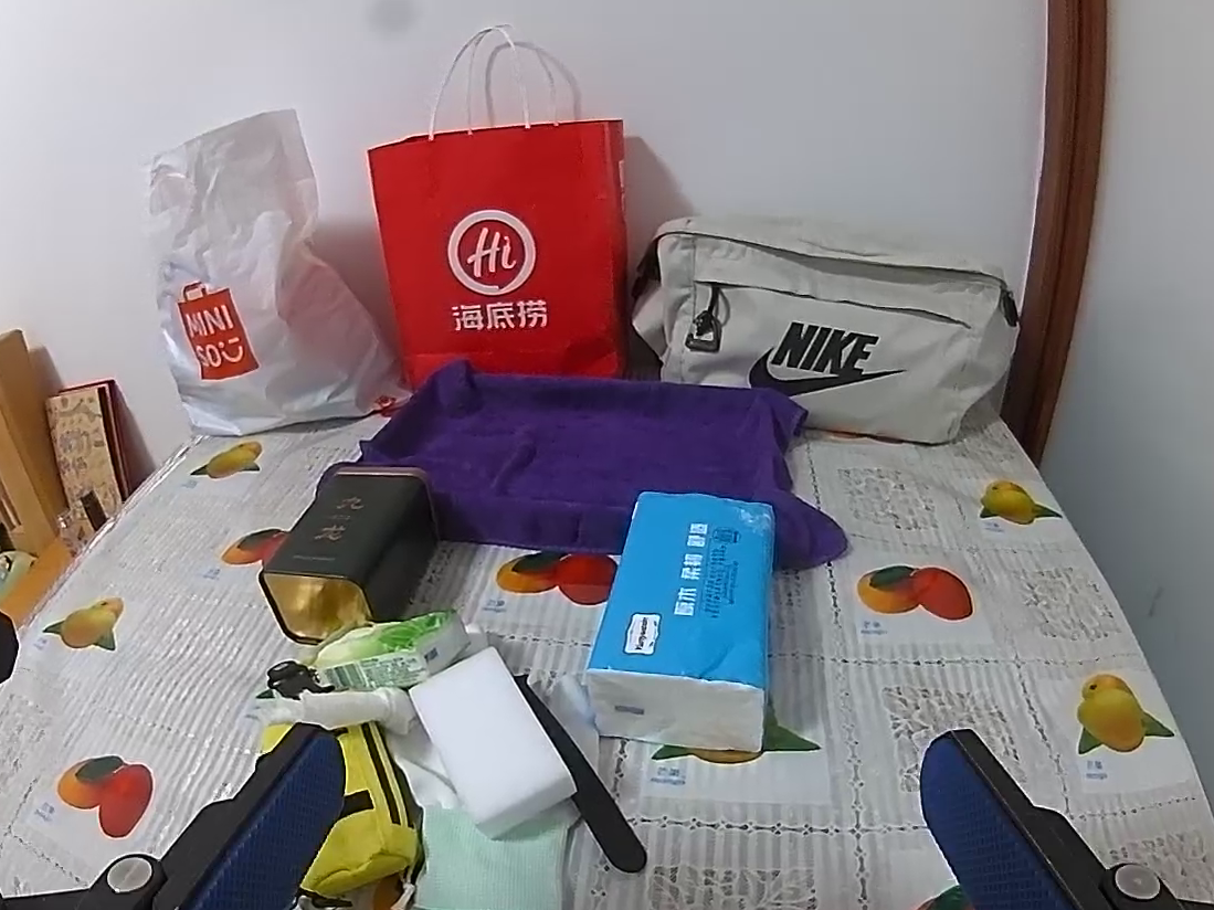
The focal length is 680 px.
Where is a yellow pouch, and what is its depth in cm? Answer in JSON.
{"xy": [377, 838], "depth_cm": 26.6}
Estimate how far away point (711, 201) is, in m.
0.669
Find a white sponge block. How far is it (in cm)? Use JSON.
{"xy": [499, 759], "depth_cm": 29.4}
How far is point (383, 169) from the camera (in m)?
0.547
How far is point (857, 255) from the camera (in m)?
0.565
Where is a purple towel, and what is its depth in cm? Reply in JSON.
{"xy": [549, 465], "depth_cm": 57.3}
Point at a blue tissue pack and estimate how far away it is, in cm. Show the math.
Location: (677, 664)
Opposite edges: (603, 616), (767, 626)
Apparent size = √((767 − 603)² + (626 − 616)²) = 164 px
True size ≈ 8.5 cm
Distance = focal length × true size / apparent size = 680 × 8.5 / 164 = 35.2 cm
